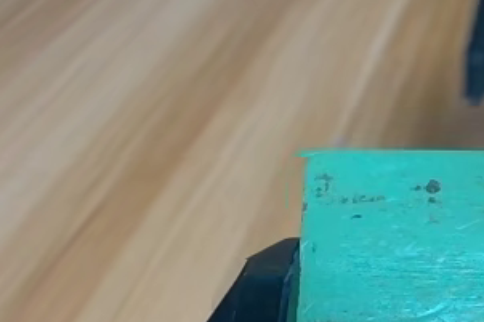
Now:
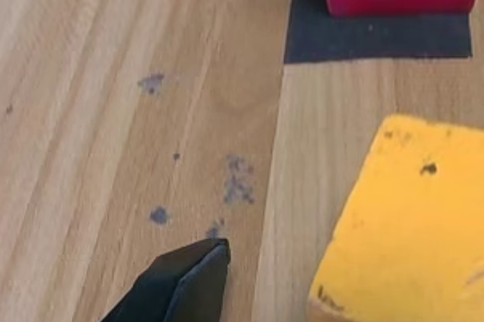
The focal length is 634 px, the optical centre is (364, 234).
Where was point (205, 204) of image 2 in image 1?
out of view
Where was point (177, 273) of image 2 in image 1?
on the gripper
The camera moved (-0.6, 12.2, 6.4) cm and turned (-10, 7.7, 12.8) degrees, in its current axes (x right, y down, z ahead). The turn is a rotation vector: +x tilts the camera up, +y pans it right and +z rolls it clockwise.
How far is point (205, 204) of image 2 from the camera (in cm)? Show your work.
Same point in image 1: out of view, so can't triangulate
Depth: about 14.4 cm
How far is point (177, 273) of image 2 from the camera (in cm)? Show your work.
Same point in image 1: it moves with the camera, so can't triangulate
Depth: about 10.2 cm
